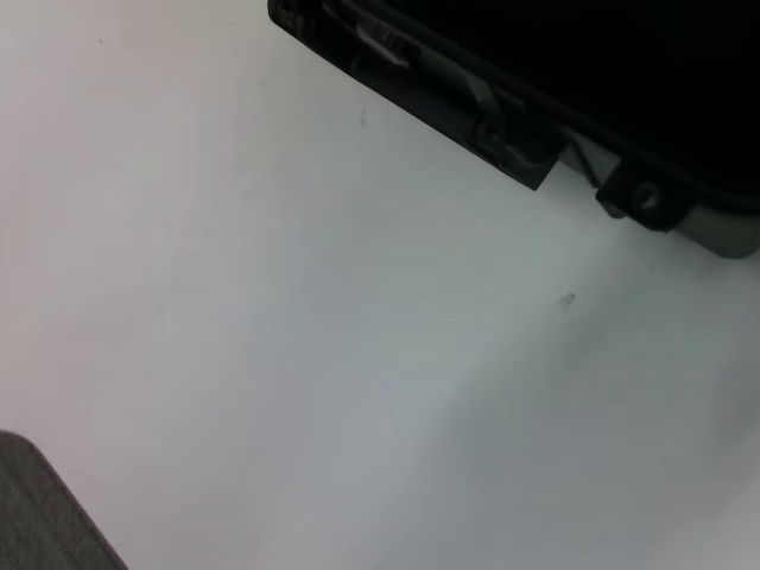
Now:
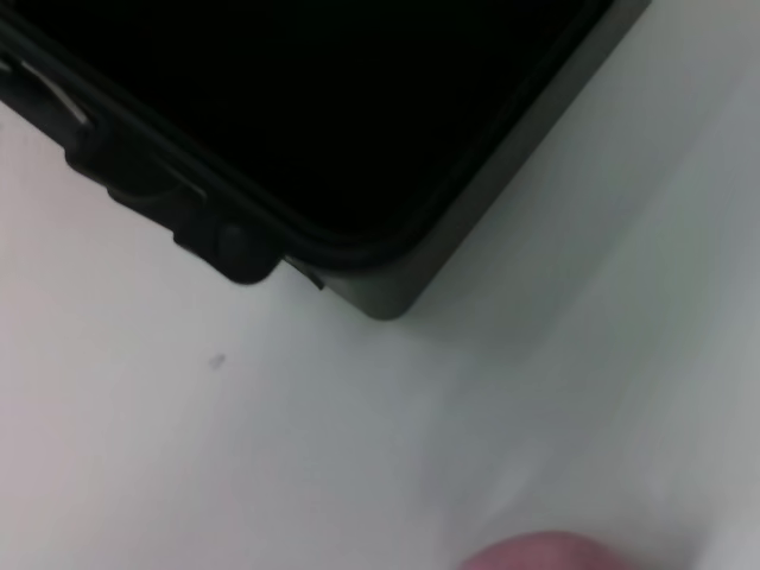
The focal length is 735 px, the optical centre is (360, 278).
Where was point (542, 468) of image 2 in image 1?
out of view
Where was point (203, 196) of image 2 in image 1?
[616, 159]
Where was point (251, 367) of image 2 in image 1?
[598, 305]
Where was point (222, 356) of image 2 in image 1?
[571, 296]
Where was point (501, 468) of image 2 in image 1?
out of view
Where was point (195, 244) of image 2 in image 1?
[613, 199]
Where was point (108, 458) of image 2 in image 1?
[476, 382]
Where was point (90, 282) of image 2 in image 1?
[450, 237]
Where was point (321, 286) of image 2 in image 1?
[664, 231]
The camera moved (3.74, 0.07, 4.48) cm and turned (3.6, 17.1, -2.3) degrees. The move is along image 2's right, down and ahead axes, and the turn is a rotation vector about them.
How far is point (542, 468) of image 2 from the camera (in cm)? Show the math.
In image 1: out of view, so can't triangulate
Depth ≈ 21.9 cm
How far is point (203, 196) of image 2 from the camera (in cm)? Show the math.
In image 1: (616, 159)
Lens distortion: small
With the camera's turn undone = (616, 159) rotated by (-3.6, -17.1, 2.3) degrees = (389, 217)
Shift in x = 389 − 203 = 186 px
Pixels from centre = 389 − 360 = 29 px
Depth = (focal length × move right − pixels from centre × move ahead) ÷ shift = (735 × 3.74 − 29 × 4.48) ÷ 186 = (2748.9 − 129.92) ÷ 186 = 2618.98 ÷ 186 = 14.1 cm
